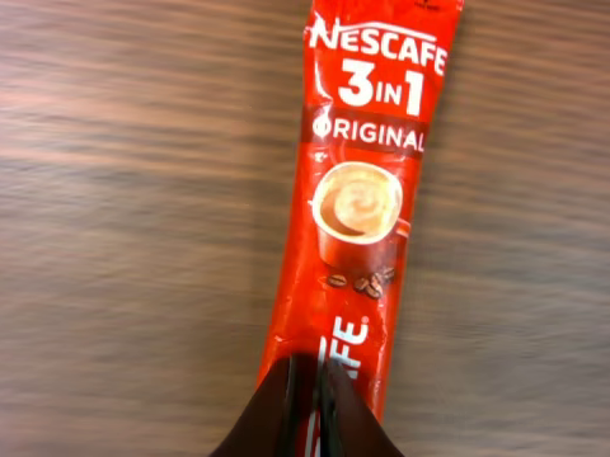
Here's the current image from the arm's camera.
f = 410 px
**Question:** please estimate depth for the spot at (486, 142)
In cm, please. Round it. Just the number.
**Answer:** 10

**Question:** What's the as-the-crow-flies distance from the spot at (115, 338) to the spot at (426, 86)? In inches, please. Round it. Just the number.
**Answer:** 4

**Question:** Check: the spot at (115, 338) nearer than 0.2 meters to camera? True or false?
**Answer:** true

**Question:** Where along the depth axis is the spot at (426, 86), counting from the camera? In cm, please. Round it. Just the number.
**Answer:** 9

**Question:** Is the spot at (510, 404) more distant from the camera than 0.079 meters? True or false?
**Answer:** true

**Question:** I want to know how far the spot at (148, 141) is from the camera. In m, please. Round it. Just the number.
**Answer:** 0.09

